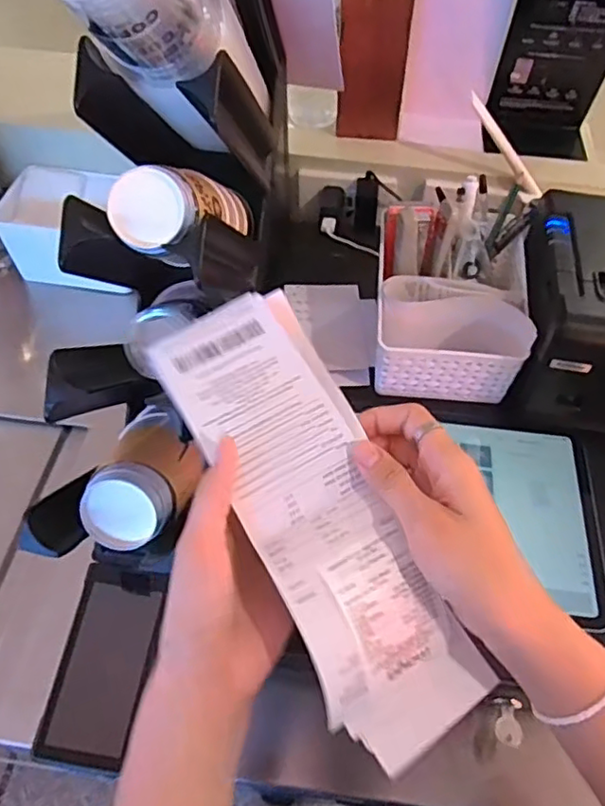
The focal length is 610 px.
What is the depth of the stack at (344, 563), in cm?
35.2
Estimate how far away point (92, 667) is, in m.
0.517
